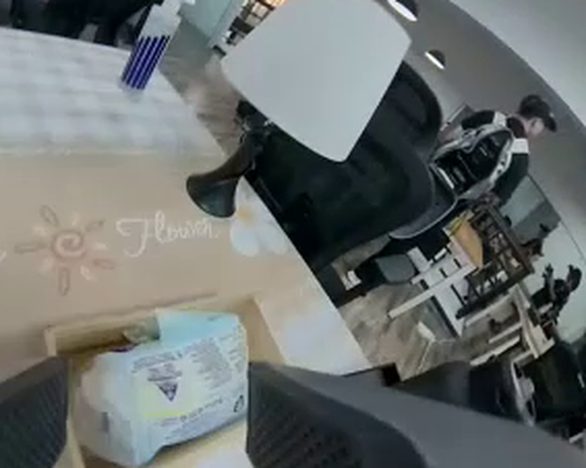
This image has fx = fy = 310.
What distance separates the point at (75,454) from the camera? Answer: It's roughly 5.2 in from the lens.
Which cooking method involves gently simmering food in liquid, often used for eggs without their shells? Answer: Poaching
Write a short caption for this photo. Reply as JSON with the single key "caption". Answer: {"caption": "A gripper reaches over a soft packet in a box on a table, with chairs and a person in a cap in the background."}
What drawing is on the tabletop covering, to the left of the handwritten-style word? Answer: It is a sun with a spiral in its centre and rays around it.
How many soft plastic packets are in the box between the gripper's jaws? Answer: There is one packet in the box.
